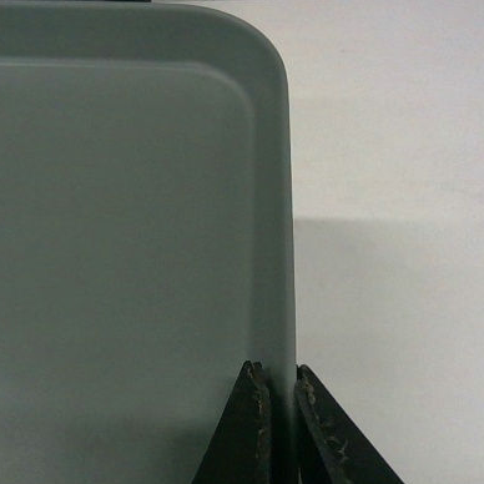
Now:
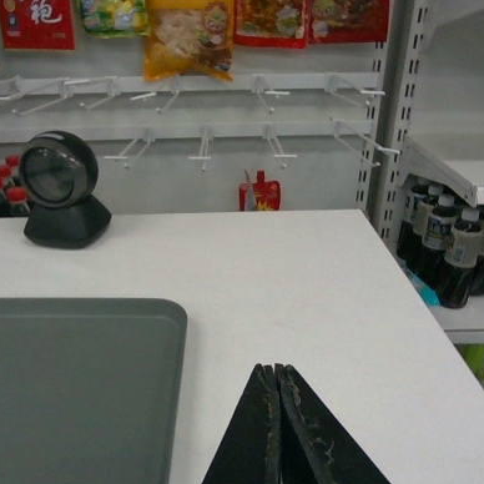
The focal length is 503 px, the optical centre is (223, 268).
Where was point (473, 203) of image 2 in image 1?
out of view
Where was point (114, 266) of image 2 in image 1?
hidden
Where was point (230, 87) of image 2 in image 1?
out of view
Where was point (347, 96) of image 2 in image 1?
out of view
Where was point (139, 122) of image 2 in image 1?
out of view
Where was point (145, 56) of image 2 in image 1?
out of view
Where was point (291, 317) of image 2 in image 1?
[459, 173]
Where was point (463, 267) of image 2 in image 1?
out of view
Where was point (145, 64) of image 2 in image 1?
out of view
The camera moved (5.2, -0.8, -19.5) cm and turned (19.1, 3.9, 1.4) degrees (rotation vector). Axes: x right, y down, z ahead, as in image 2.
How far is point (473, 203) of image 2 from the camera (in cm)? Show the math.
Same point in image 1: out of view, so can't triangulate
Estimated depth: about 85.3 cm
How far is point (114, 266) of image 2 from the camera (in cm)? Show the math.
Same point in image 1: hidden, so can't triangulate
Estimated depth: about 60.0 cm
